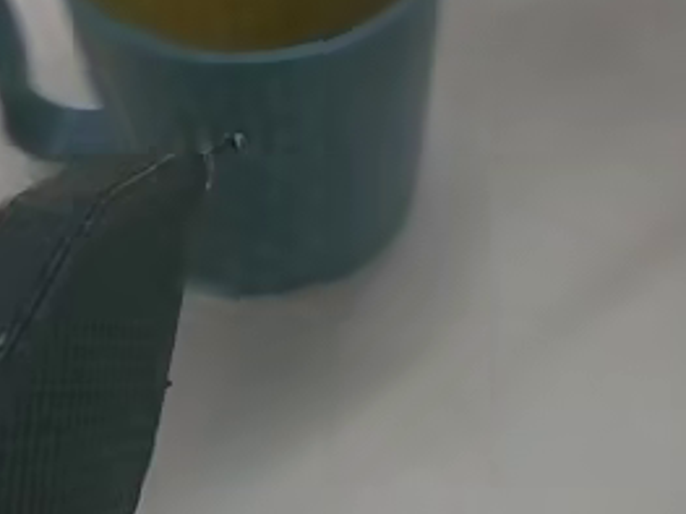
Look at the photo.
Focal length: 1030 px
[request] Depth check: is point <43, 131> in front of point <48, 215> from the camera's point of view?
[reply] nope
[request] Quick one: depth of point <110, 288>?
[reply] The camera is 8.1 cm from point <110, 288>.
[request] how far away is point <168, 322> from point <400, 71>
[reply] It comes to 11.7 cm.
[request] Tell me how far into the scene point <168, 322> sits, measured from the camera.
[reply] It's 9.6 cm away.
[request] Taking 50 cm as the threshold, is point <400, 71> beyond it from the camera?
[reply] nope
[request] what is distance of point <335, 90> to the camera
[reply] Around 19.3 cm.
